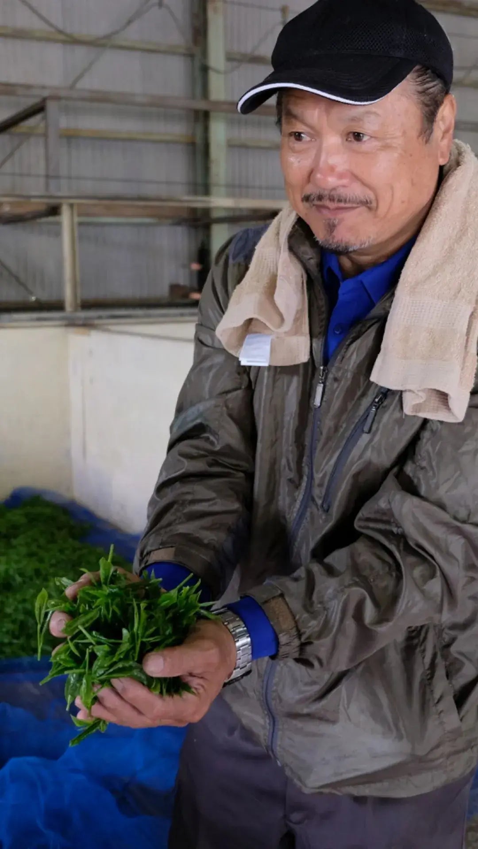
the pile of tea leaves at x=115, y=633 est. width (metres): 0.16
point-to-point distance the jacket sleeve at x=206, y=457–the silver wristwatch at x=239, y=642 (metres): 0.30
